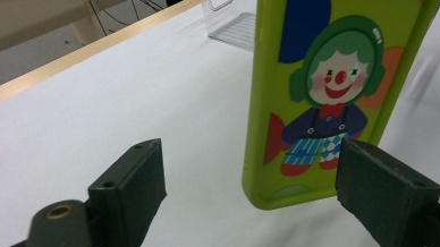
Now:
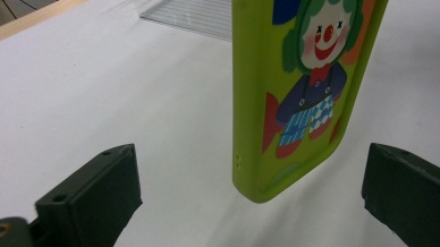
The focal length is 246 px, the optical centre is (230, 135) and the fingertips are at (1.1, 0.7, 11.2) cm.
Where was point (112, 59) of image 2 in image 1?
[181, 74]
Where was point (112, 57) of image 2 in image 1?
[181, 72]
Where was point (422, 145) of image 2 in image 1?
out of view
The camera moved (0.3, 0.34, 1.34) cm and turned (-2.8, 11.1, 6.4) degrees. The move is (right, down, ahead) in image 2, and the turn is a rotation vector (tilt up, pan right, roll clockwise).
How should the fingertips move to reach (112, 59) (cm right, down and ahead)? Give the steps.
Match in image 1: (181, 74)
Lens distortion: small
With the camera's turn undone = (181, 74) rotated by (2.8, -11.1, -6.4) degrees = (120, 66)
Disparity in x = 120 - 112 = 8 px, too small to triangulate
Estimated depth ≈ 27.0 cm
Right of the camera = (x - centre x) × depth / focal length = (112 - 230) × 27.0 / 246 = -13.0 cm
Down from the camera = (y - centre y) × depth / focal length = (59 - 135) × 27.0 / 246 = -8.3 cm
From the fingertips = (right, down, depth) - fingertips = (-13.0, -8.3, 27.0) - (1.1, 0.7, 11.2) = (-14.1, -9.0, 15.8) cm
Would closing now pinch that exact spot? no
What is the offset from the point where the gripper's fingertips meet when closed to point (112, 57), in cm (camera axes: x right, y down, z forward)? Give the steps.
Match in image 1: (181, 72)
Lens distortion: small
With the camera's turn undone = (181, 72) rotated by (2.8, -11.1, -6.4) degrees = (120, 64)
Disparity in x = 120 - 112 = 8 px, too small to triangulate
Estimated depth ≈ 27.3 cm
Right of the camera = (x - centre x) × depth / focal length = (112 - 230) × 27.3 / 246 = -13.1 cm
Down from the camera = (y - centre y) × depth / focal length = (57 - 135) × 27.3 / 246 = -8.7 cm
From the fingertips = (right, down, depth) - fingertips = (-13.1, -8.7, 27.3) - (1.1, 0.7, 11.2) = (-14.2, -9.4, 16.1) cm
Would closing now pinch that exact spot? no
